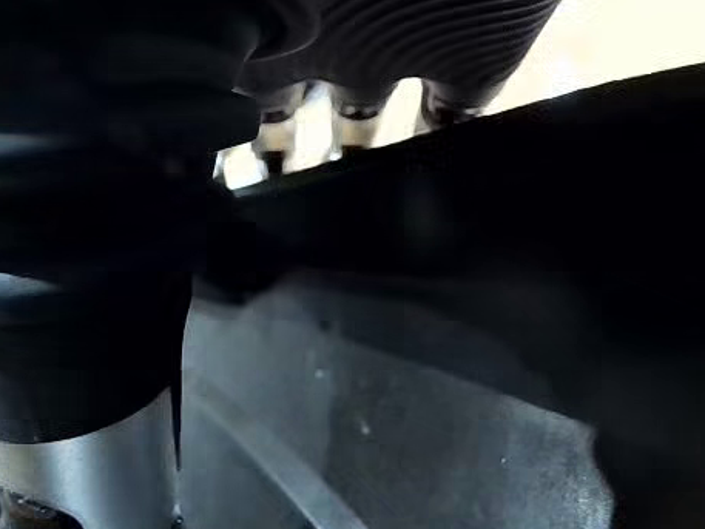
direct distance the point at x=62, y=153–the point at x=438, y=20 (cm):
6.9
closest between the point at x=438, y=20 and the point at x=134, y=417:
point at x=134, y=417
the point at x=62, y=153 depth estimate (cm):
4.6
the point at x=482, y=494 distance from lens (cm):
11.2
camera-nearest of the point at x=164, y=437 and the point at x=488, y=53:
point at x=164, y=437
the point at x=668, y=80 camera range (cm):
9.2
